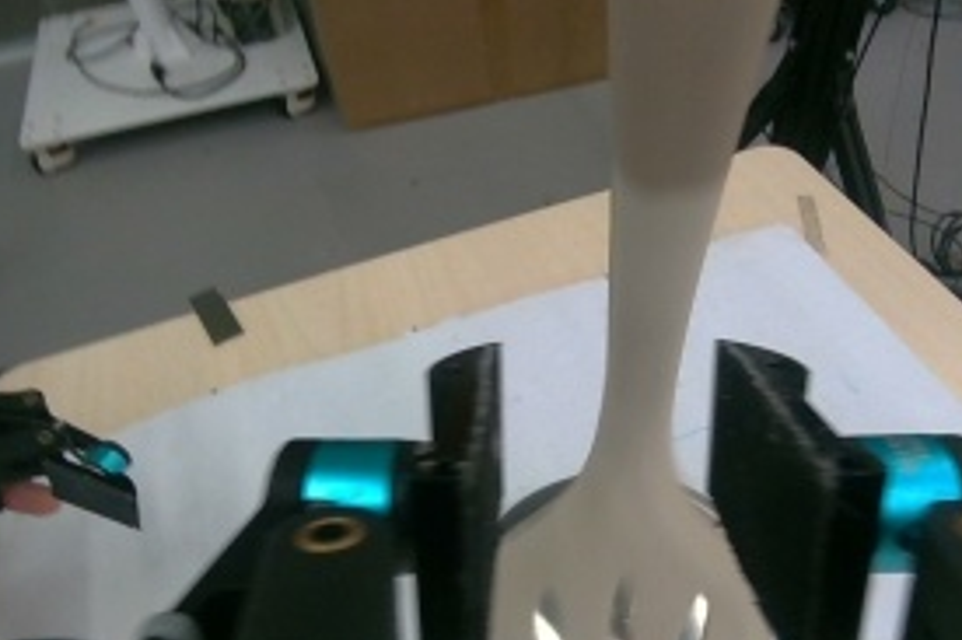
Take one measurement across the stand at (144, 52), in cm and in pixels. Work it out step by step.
Actual size ~ 69.3 cm
Opposite edges: (28, 81), (296, 16)
Size in pixels = sqrt((296 - 28)**2 + (81 - 16)**2) = 276 px
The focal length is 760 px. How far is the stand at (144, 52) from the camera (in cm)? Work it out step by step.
Depth = focal length * actual size / size in pixels = 760 * 69.3 / 276 = 190.8 cm
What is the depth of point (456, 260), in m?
0.536
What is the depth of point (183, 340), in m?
0.501
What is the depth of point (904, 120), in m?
1.801
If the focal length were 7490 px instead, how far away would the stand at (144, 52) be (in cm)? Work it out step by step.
Depth = focal length * actual size / size in pixels = 7490 * 69.3 / 276 = 1880.6 cm
